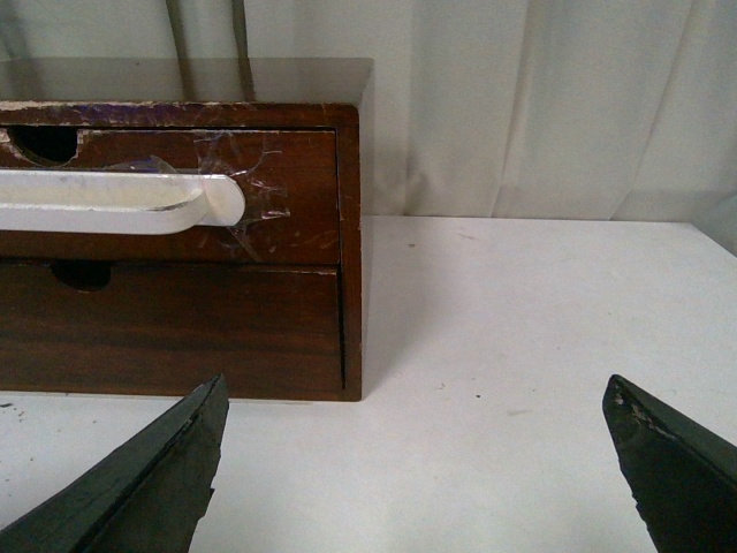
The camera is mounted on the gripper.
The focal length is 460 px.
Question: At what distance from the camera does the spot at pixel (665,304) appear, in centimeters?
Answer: approx. 47.0 centimeters

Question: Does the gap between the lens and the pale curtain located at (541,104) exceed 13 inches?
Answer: yes

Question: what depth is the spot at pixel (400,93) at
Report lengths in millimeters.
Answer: approx. 547 millimeters

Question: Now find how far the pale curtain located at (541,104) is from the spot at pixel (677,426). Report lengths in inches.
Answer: approx. 21.3 inches

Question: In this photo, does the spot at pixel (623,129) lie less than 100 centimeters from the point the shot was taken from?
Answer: yes

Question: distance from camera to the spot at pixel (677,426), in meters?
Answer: approx. 0.081 meters

